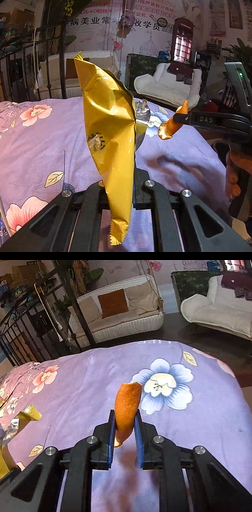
the white armchair seen at x=230, y=310 depth (from camera) - 77.8 centimetres
the surface at x=11, y=389 range from camera - 57.5 centimetres
the purple flowered bedspread seen at x=82, y=392 range from camera - 34.1 centimetres
more distant: the white wicker sofa seen at x=125, y=325 or the surface at x=117, y=283 - the surface at x=117, y=283
the surface at x=63, y=271 distance from viewpoint - 51.9 centimetres
the orange peel seen at x=127, y=407 depth from viewpoint - 9.8 centimetres
